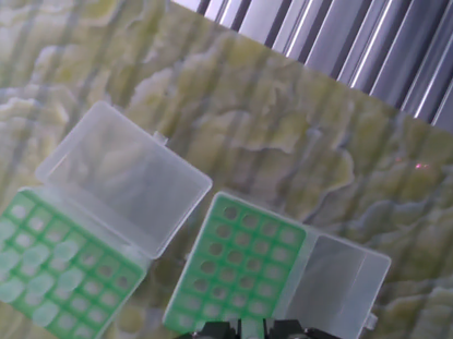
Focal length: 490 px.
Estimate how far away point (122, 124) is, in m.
0.532
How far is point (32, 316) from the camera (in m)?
0.402
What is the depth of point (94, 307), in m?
0.412
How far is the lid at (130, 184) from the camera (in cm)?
51.7
